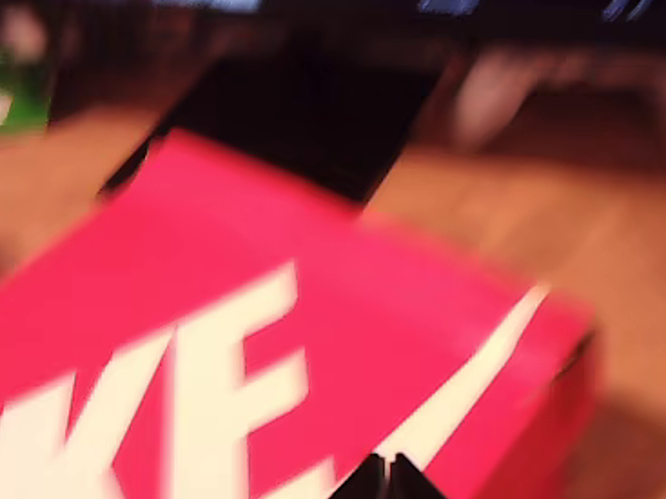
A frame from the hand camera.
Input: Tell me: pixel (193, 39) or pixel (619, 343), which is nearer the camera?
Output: pixel (619, 343)
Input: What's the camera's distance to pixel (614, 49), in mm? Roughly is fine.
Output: about 365 mm
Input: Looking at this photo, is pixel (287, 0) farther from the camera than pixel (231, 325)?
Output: yes
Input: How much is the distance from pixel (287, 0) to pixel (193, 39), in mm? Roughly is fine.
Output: about 280 mm
